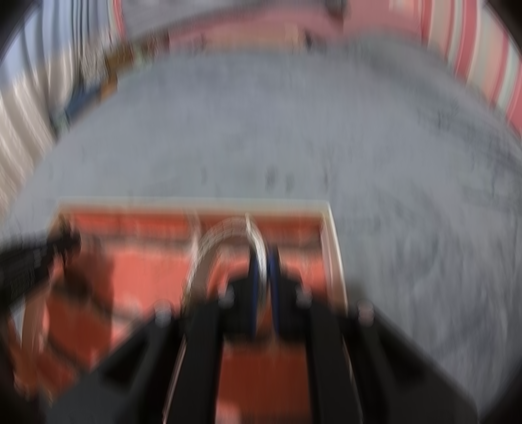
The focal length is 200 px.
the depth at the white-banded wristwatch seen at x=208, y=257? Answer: 13.3 centimetres
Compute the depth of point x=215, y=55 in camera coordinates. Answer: 73.1 centimetres
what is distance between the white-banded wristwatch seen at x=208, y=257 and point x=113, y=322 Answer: 12.2 centimetres
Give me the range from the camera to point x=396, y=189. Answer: 21.7 centimetres
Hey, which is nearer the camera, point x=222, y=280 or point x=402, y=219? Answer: point x=222, y=280
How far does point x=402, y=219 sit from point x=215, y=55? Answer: 97.8 centimetres
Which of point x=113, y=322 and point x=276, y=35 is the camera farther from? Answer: point x=276, y=35
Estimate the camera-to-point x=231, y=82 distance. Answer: 45.0 centimetres
